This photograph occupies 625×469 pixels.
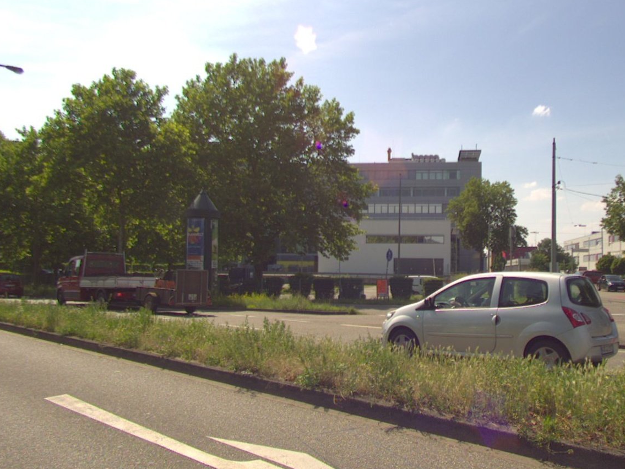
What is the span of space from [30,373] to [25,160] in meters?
37.9

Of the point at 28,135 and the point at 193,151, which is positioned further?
the point at 28,135

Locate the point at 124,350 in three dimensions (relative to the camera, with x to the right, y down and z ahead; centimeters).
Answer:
(-302, 183, 919)

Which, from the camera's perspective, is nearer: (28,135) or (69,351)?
(69,351)

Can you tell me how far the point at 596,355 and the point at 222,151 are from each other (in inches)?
1323

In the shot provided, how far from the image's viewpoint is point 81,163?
109 ft

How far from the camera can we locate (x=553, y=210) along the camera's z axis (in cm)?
3505

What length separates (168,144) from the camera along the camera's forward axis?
2990 cm

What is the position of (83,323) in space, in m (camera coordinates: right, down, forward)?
(-4.75, 1.81, 11.98)

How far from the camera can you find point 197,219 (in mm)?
26535

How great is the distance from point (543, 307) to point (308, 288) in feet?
92.1

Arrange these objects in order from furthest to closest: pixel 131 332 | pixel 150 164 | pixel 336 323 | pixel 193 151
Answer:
1. pixel 193 151
2. pixel 150 164
3. pixel 336 323
4. pixel 131 332

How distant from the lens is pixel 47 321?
12.2 meters

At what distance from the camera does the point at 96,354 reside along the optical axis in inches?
389

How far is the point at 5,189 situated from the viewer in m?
42.1

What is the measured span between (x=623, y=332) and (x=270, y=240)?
95.4ft

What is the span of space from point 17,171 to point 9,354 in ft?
123

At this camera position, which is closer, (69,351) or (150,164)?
(69,351)

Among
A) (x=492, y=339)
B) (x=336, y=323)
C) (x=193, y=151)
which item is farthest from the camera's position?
(x=193, y=151)

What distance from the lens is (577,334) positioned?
6.52m

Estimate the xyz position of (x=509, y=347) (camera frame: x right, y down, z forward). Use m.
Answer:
(2.68, 1.49, 7.20)

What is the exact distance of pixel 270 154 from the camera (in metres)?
35.6

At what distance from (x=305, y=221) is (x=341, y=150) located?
5.03m
